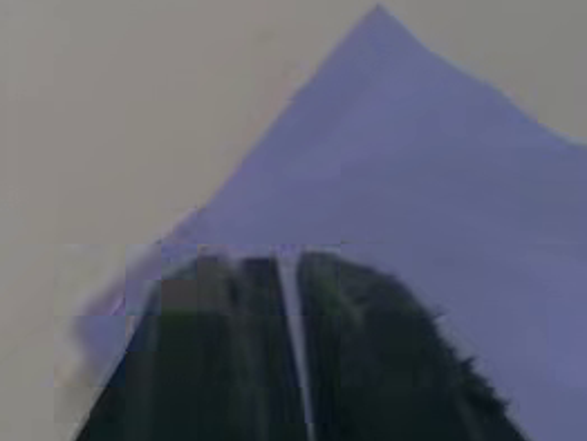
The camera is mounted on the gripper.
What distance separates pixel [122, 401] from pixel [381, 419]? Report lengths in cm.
Around 2.0 cm, point to point.
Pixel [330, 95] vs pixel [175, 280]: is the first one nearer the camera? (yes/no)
No.
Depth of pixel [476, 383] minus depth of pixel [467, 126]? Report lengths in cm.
-16.7 cm, approximately.
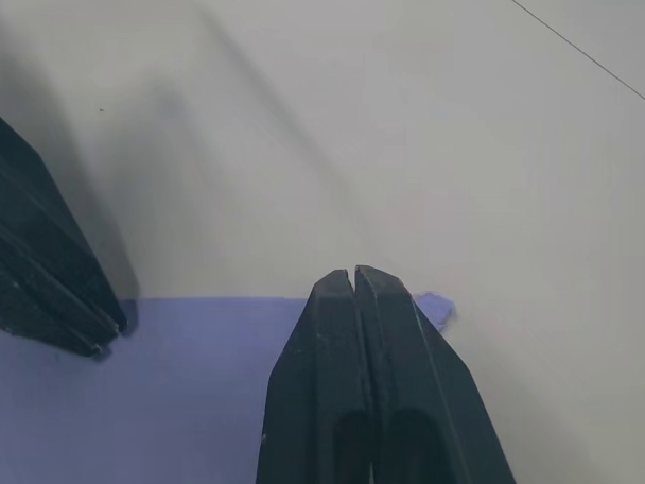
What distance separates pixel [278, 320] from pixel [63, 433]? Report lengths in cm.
Around 4.8 cm, point to point.
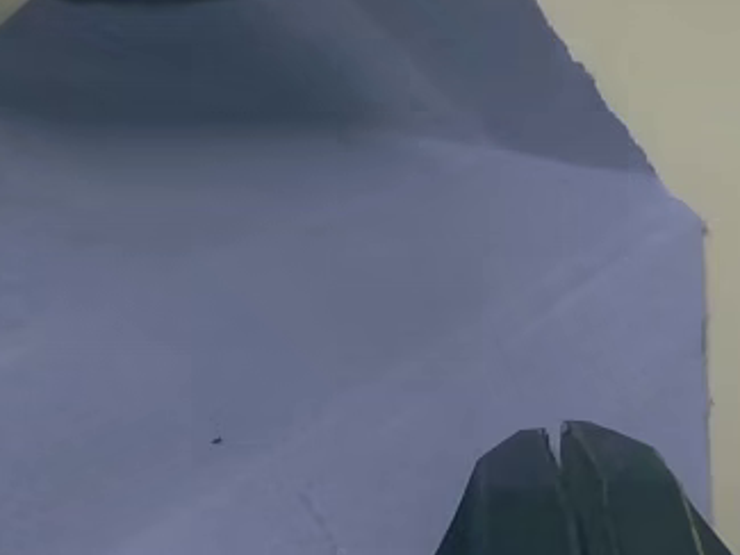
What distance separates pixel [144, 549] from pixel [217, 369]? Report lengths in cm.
Around 2.4 cm, point to point.
